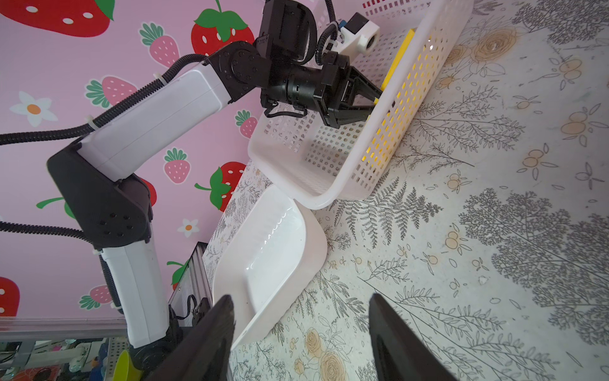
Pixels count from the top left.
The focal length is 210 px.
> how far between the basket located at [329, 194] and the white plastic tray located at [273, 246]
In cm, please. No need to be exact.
24 cm
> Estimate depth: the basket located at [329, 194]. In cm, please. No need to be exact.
22 cm
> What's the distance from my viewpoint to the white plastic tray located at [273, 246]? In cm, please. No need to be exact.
43 cm
